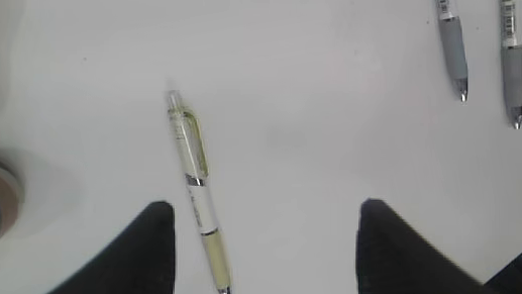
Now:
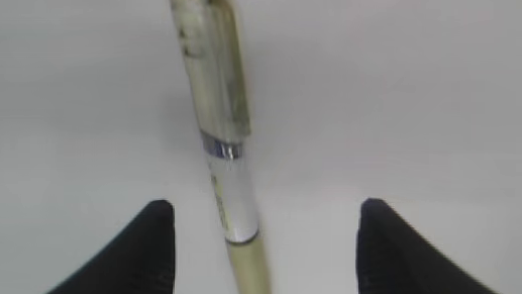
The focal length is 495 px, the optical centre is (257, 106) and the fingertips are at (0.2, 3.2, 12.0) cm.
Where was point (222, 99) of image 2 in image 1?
[194, 158]
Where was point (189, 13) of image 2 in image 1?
[177, 120]
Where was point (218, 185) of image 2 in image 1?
[195, 200]
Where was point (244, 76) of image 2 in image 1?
[203, 149]
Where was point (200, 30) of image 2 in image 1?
[182, 127]
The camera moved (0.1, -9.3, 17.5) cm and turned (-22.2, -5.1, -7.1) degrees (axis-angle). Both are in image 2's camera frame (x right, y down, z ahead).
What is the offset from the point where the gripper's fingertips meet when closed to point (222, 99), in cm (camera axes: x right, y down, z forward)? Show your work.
Same point in image 1: (194, 158)
Lens distortion: small
Corrected for the turn = (194, 158) rotated by (22.2, 5.1, 7.1) degrees = (243, -43)
Disparity in y = -43 - 99 = -142 px
Pixels from centre = -43 - 106 = -149 px
Depth = (focal length × move down - pixels from centre × move ahead) / disparity = (495 × (-9.3) - (-149) × 17.5) / (-142) = (-4603.5 - (-2607.5)) / (-142) = -1996 / (-142) = 14.1 cm
Right of the camera = (x - centre x) × depth / focal length = (222 - 257) × 14.1 / 495 = -1.0 cm
Down from the camera = (y - centre y) × depth / focal length = (99 - 106) × 14.1 / 495 = -0.2 cm
From the fingertips = (right, down, depth) - fingertips = (-1.0, -0.2, 14.1) - (0.2, 3.2, 12.0) = (-1.2, -3.4, 2.1) cm
Between the fingers? no
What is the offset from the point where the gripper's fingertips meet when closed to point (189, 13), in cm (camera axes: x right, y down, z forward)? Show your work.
Same point in image 1: (177, 120)
Lens distortion: small
Corrected for the turn = (177, 120) rotated by (22.2, 5.1, 7.1) degrees = (229, -87)
Disparity in y = -87 - 13 = -100 px
Pixels from centre = -87 - 106 = -193 px
Depth = (focal length × move down - pixels from centre × move ahead) / disparity = (495 × (-9.3) - (-193) × 17.5) / (-100) = (-4603.5 - (-3377.5)) / (-100) = -1226 / (-100) = 12.3 cm
Right of the camera = (x - centre x) × depth / focal length = (189 - 257) × 12.3 / 495 = -1.7 cm
Down from the camera = (y - centre y) × depth / focal length = (13 - 106) × 12.3 / 495 = -2.3 cm
From the fingertips = (right, down, depth) - fingertips = (-1.7, -2.3, 12.3) - (0.2, 3.2, 12.0) = (-1.9, -5.5, 0.3) cm
Between the fingers? no
